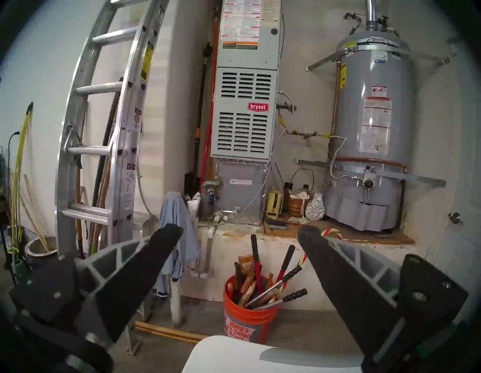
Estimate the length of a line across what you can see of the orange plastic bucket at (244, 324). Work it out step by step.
Real size ≈ 26.4 cm
Opposite edges: (223, 303), (271, 321)
Apparent size = √((271 − 223)² + (321 − 303)²) = 51 px
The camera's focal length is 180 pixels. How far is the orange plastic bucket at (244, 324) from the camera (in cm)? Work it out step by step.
Depth = focal length × real size / apparent size = 180 × 26.4 / 51 = 93.2 cm
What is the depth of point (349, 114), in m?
1.210
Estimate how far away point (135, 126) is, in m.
0.795
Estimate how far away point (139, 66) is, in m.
0.744
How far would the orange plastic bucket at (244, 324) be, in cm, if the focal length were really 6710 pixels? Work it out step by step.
Depth = focal length × real size / apparent size = 6710 × 26.4 / 51 = 3473.4 cm
